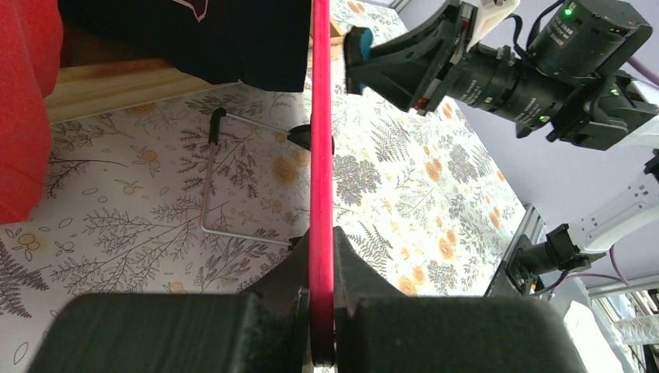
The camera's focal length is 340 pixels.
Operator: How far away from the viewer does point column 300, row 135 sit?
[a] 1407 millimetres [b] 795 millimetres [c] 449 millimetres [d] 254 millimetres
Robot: [c] 449 millimetres
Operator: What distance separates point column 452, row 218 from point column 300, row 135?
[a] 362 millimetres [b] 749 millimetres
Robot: [a] 362 millimetres
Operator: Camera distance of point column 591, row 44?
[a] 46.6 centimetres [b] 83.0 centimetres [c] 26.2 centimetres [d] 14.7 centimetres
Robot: [c] 26.2 centimetres
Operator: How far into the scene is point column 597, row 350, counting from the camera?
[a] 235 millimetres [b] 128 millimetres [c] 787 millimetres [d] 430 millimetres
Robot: [c] 787 millimetres
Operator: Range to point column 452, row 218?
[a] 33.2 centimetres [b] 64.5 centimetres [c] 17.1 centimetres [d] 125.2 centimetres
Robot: [b] 64.5 centimetres
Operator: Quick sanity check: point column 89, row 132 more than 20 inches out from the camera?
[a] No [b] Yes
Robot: [a] No
